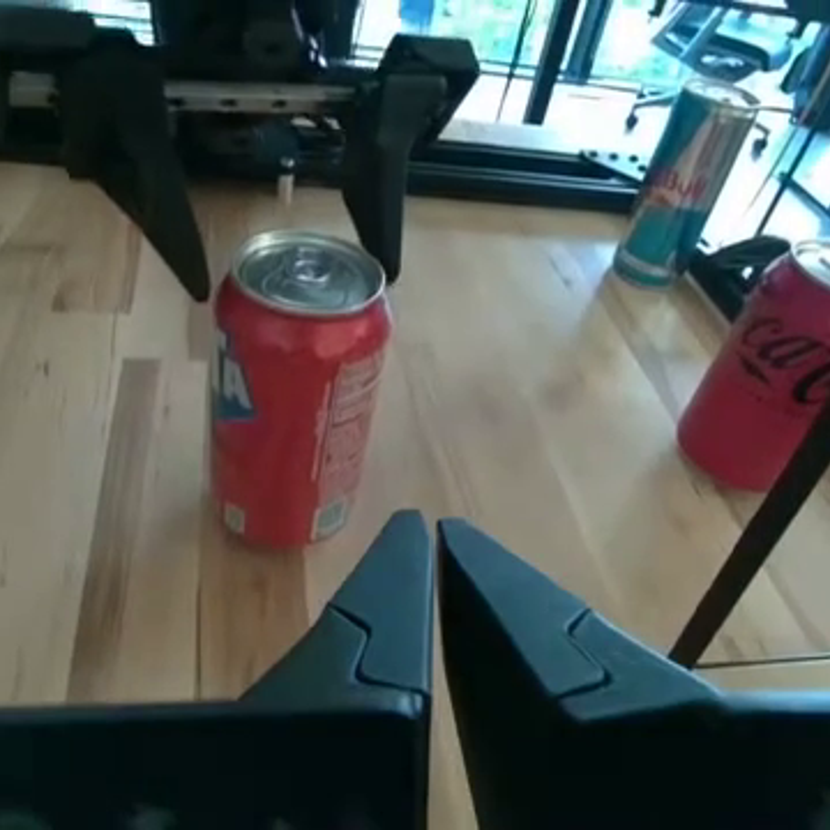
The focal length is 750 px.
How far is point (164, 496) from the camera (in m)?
0.336
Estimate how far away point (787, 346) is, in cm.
34.2
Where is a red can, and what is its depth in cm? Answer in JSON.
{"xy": [828, 300], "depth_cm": 32.5}
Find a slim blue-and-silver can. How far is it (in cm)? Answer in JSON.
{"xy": [711, 123], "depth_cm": 47.4}
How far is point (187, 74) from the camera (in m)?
0.267
